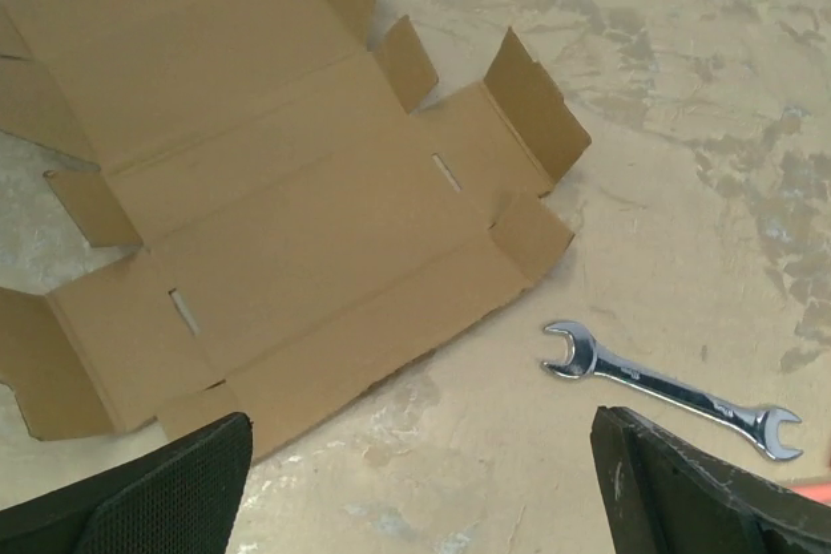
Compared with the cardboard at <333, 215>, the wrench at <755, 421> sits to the right in the photo.
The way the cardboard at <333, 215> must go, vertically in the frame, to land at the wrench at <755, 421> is down.
